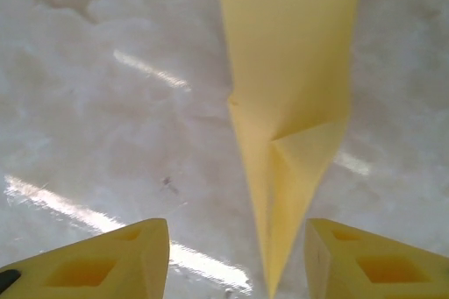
### Find the left/right offset of the paper at (288, 26) relative to the tips of the gripper.
a) right 3.2 centimetres b) left 3.2 centimetres
a)

### How far do you have to raise or lower the gripper, in its own frame, to point straight at the paper at (288, 26)?
a) down 2.4 centimetres b) up 2.4 centimetres
b)

### Would a 9 centimetres advance of the TCP along its approach vector fall short of the paper at (288, 26)?
a) Yes b) No
a)

